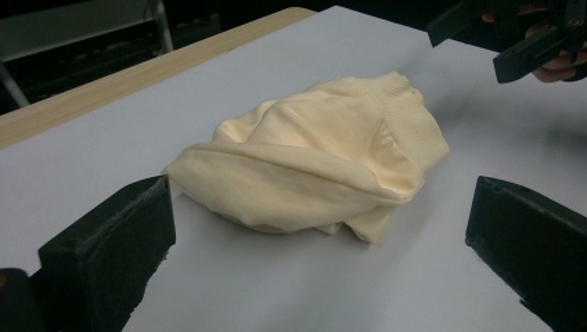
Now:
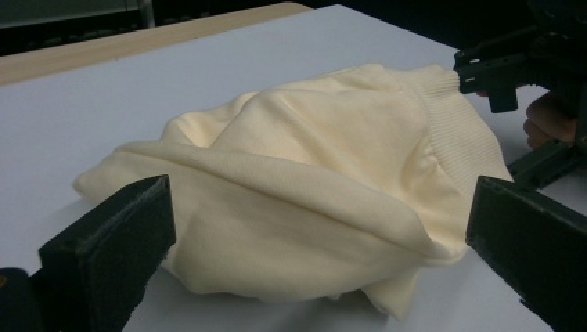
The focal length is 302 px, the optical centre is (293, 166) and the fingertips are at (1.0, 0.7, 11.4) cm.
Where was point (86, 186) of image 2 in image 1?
[173, 173]
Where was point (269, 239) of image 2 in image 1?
[286, 191]
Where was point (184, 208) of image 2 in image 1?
[236, 178]
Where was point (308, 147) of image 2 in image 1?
[305, 137]
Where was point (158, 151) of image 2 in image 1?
[216, 147]
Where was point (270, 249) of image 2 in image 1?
[287, 197]
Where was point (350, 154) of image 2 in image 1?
[334, 139]
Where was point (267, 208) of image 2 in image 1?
[283, 174]
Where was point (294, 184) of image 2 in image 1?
[297, 159]
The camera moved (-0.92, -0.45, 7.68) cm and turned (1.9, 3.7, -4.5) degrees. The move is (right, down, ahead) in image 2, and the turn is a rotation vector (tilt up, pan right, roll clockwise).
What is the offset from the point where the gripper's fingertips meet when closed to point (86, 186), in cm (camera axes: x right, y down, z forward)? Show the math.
Same point in image 1: (173, 173)
Lens distortion: small
Without the rotation = (173, 173) rotated by (-1.9, -3.7, 4.5) degrees = (149, 173)
Shift in x = 149 - 86 = 63 px
Pixels from centre = 149 - 293 = -144 px
Depth = (focal length * move right - pixels from centre * move ahead) / shift = (302 * (-0.92) - (-144) * 7.68) / 63 = (-277.84 - (-1105.92)) / 63 = 828.08 / 63 = 13.1 cm
Right of the camera: about -9.1 cm
Down from the camera: about 0.9 cm
Offset = (right, down, depth) - fingertips = (-9.1, 0.9, 13.1) - (1.0, 0.7, 11.4) = (-10.1, 0.2, 1.7) cm
Between the fingers? no
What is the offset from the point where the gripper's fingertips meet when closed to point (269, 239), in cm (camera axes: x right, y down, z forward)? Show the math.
Same point in image 1: (286, 191)
Lens distortion: small
Without the rotation = (286, 191) rotated by (-1.9, -3.7, 4.5) degrees = (264, 200)
Shift in y = 200 - 239 = -39 px
Pixels from centre = 200 - 166 = 34 px
Depth = (focal length * move down - pixels from centre * move ahead) / shift = (302 * (-0.45) - 34 * 7.68) / (-39) = (-135.9 - 261.12) / (-39) = -397.02 / (-39) = 10.2 cm
Right of the camera = (x - centre x) * depth / focal length = (269 - 293) * 10.2 / 302 = -0.8 cm
Down from the camera = (y - centre y) * depth / focal length = (239 - 166) * 10.2 / 302 = 2.5 cm
Offset = (right, down, depth) - fingertips = (-0.8, 2.5, 10.2) - (1.0, 0.7, 11.4) = (-1.8, 1.8, -1.2) cm
Between the fingers? maybe
